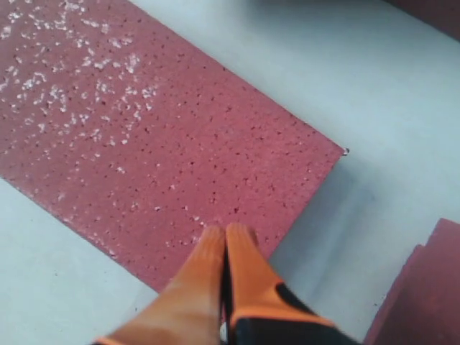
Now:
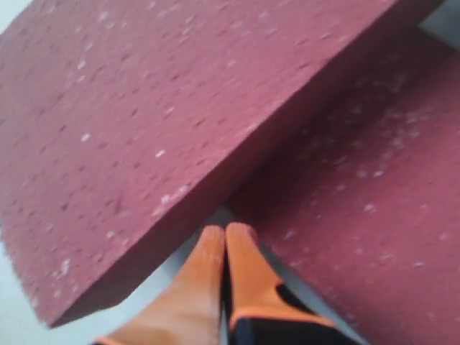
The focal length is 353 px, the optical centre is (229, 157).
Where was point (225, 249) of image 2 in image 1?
on the gripper
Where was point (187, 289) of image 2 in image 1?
on the gripper
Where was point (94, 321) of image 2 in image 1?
out of view
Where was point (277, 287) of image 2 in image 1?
on the gripper
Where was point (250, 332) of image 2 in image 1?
on the gripper
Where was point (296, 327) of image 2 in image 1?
on the gripper
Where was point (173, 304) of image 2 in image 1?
on the gripper
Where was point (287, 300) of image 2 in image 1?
on the gripper
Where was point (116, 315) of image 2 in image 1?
out of view
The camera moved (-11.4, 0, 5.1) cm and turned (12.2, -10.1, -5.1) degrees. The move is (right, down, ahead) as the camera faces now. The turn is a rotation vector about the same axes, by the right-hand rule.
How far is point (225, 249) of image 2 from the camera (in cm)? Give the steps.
In image 1: it moves with the camera, so can't triangulate
Depth ≈ 9.8 cm
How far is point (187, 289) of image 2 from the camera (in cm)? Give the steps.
In image 1: it moves with the camera, so can't triangulate
Depth ≈ 7.8 cm
